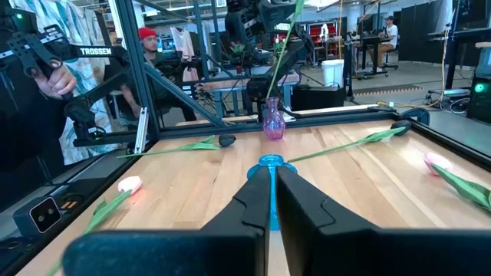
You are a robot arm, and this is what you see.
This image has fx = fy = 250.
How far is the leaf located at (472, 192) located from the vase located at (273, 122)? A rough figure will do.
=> The distance is about 416mm.
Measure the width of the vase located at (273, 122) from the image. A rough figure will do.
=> Close to 52mm.
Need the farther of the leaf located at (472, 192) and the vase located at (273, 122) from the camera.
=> The vase is farther.
